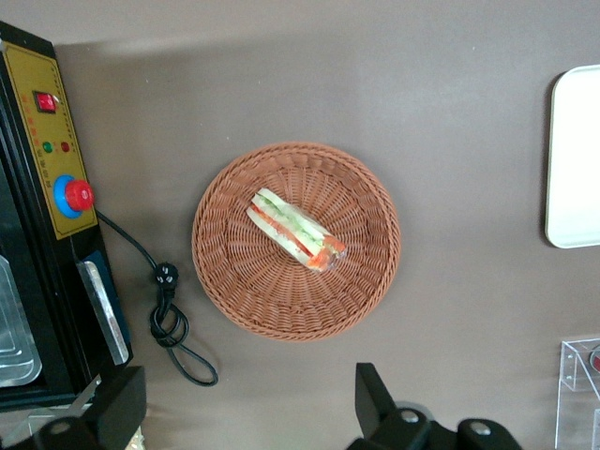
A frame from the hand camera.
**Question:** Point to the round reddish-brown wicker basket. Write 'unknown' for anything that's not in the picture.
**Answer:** x=234, y=291

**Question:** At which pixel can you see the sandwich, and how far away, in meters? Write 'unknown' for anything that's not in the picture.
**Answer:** x=295, y=228, 0.474 m

